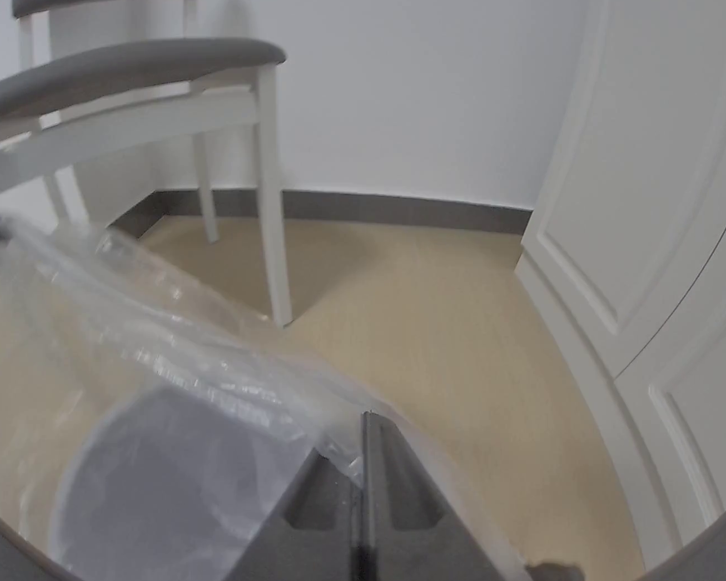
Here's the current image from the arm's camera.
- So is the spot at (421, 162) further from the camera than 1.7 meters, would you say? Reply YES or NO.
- NO
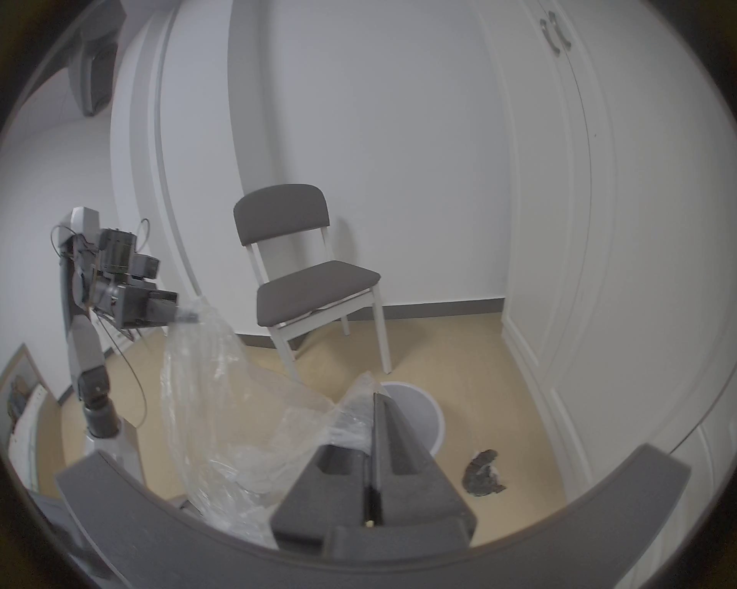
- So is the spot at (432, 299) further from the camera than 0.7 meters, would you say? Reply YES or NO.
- YES
